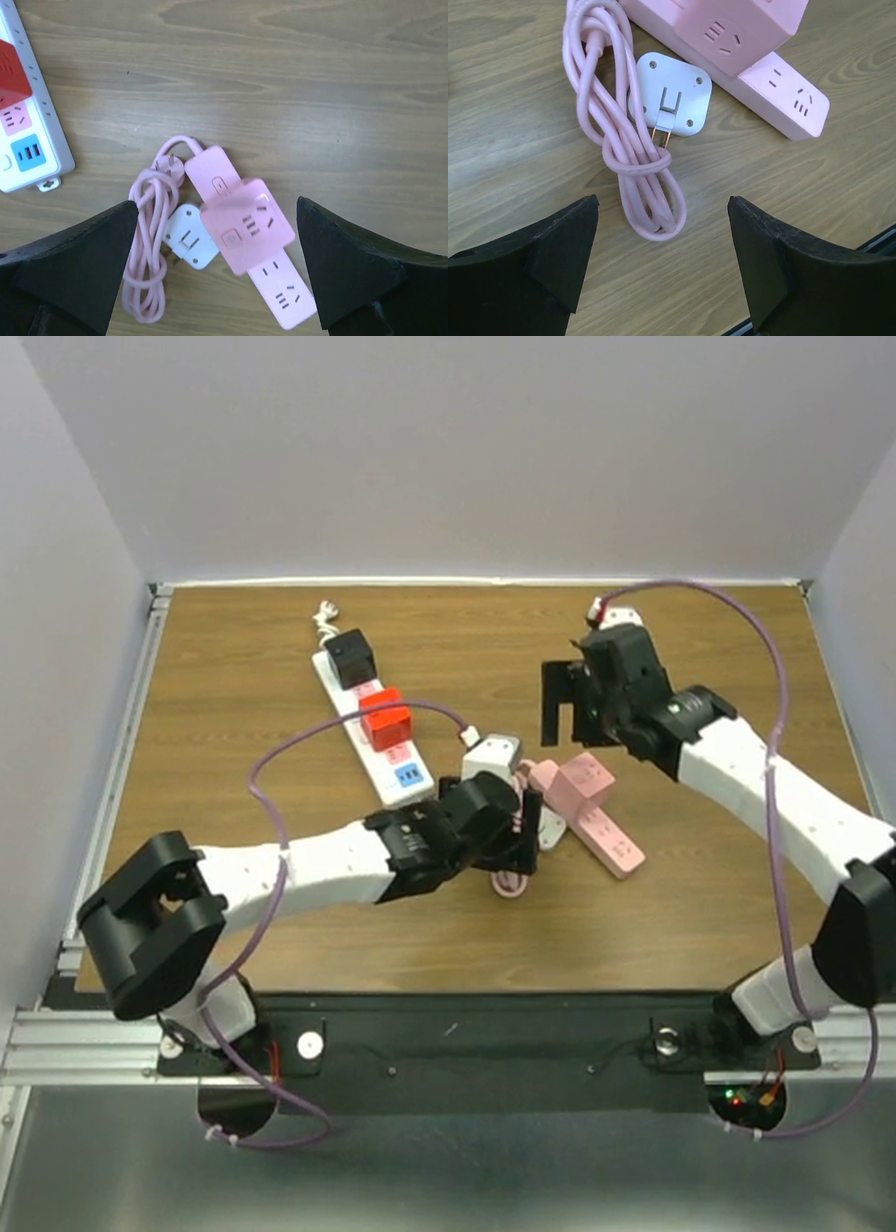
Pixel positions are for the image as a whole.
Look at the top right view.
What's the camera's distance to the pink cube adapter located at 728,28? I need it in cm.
The pink cube adapter located at 728,28 sits about 16.7 centimeters away.
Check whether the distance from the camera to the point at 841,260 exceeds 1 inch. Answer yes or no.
yes
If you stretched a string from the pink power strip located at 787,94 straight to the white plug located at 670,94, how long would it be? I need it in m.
The distance is about 0.101 meters.
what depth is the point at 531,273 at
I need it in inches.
Approximately 3.2 inches.
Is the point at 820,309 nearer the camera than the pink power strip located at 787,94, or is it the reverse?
The point at 820,309 is closest.
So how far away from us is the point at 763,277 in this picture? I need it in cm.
Somewhere near 9.6 centimeters.
